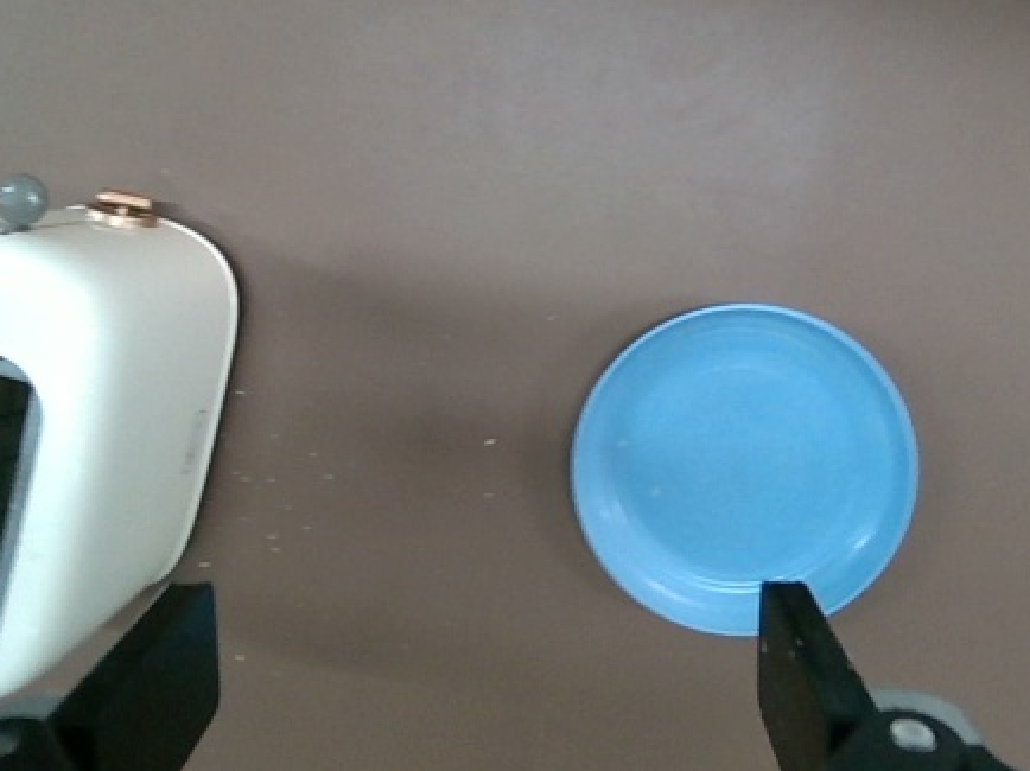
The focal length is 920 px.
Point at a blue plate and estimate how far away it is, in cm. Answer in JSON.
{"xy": [744, 447], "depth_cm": 55.0}
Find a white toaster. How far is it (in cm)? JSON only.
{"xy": [74, 333], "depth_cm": 40.2}
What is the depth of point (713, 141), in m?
0.544
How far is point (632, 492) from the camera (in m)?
0.554
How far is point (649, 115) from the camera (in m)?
0.544
